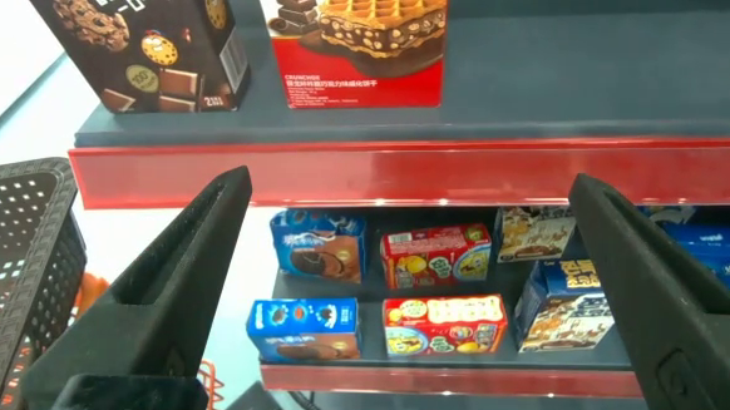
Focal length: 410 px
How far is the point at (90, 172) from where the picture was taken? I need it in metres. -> 0.257 m
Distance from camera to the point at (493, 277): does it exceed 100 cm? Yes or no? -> no
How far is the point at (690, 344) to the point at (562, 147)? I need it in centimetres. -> 17.3 cm
